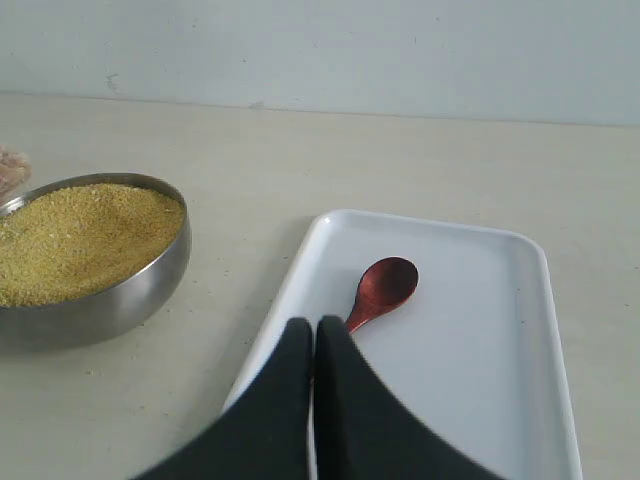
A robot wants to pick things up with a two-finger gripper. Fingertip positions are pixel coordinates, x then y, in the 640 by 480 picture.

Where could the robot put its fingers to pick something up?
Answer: [[357, 268], [405, 321]]

